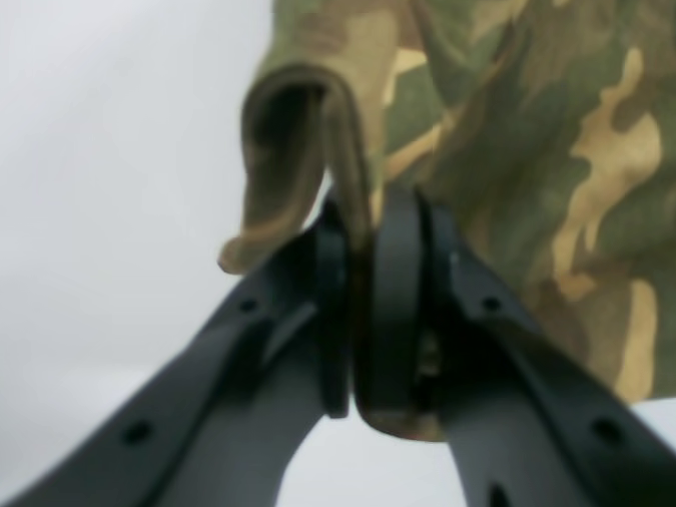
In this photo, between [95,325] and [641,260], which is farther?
[95,325]

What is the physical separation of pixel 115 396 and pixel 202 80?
0.14 metres

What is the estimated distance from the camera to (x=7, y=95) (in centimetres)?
26.3

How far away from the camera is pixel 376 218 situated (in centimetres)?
9.9

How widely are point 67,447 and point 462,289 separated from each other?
0.21 meters

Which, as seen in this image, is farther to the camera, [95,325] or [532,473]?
[95,325]

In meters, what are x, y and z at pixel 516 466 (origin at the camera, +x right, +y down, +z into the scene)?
(0.024, 0.028, 0.071)

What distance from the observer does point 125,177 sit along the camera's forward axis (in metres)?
0.24

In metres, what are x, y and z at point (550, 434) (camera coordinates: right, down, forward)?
(0.025, 0.021, 0.062)

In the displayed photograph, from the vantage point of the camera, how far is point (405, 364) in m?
0.10

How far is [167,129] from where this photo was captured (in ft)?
0.78

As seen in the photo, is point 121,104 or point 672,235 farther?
point 121,104

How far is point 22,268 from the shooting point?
25.2 cm

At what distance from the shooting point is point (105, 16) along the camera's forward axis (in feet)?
0.82

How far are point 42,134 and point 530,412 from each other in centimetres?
25.6

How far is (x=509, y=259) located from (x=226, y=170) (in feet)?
0.40

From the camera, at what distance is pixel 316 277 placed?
9.5 cm

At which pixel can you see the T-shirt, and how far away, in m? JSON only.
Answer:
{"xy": [629, 114], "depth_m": 0.173}
